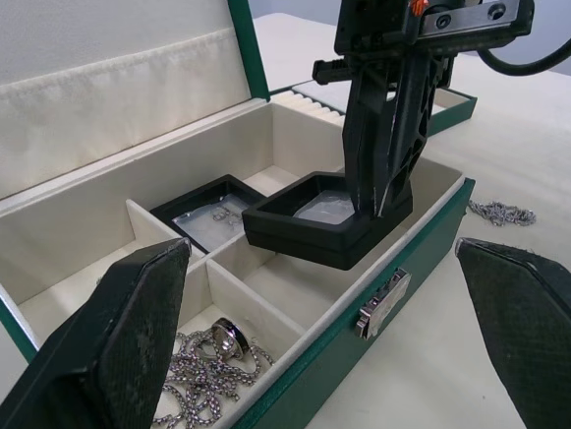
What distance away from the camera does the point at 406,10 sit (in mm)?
149

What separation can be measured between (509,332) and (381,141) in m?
0.104

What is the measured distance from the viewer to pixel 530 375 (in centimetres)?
7.3

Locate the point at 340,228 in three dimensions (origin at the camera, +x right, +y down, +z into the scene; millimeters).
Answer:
(24, 7, 170)

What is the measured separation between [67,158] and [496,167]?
1.110 ft

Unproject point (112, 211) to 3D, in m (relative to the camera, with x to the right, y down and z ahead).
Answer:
(-0.104, -0.002, 0.232)

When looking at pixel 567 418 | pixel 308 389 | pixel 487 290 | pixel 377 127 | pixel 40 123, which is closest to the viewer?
pixel 567 418

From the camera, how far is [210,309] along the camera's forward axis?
206mm

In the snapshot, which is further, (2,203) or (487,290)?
(2,203)

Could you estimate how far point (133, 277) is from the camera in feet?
0.231

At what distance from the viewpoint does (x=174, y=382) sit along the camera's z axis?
0.576ft

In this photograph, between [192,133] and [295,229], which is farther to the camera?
[192,133]

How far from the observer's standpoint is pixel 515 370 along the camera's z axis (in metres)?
0.078

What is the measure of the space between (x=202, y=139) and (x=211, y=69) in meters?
0.059

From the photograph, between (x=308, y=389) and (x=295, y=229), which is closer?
(x=308, y=389)

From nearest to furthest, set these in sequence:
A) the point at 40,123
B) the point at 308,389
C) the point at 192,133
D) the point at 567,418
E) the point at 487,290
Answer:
the point at 567,418 < the point at 487,290 < the point at 308,389 < the point at 40,123 < the point at 192,133

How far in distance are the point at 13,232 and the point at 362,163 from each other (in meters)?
0.177

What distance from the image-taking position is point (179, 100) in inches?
10.70

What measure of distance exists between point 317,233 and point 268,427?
0.265 ft

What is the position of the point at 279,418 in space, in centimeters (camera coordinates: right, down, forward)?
(-0.2, 7.2, 13.4)

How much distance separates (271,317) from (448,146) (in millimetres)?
284

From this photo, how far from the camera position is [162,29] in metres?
0.254

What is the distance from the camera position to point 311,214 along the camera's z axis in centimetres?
21.2
